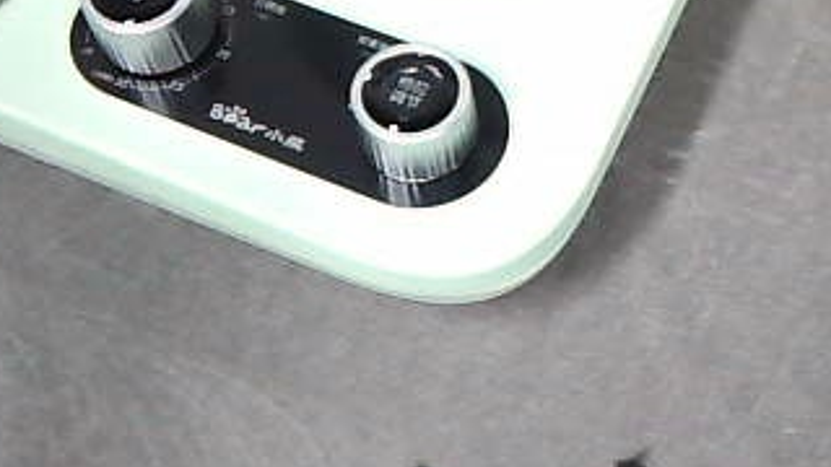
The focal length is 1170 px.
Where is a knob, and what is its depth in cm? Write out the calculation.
Location: (411, 92)
Opposite edges: (391, 46), (442, 174)
Apparent size = sqrt((442 - 391)^2 + (174 - 46)^2) = 138 px
Actual size: about 3.8 cm
Distance from the camera = focal length * actual size / apparent size = 1170 * 3.8 / 138 = 32.2 cm
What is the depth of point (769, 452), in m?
0.340
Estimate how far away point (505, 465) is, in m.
0.340
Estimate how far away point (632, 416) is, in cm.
34.6
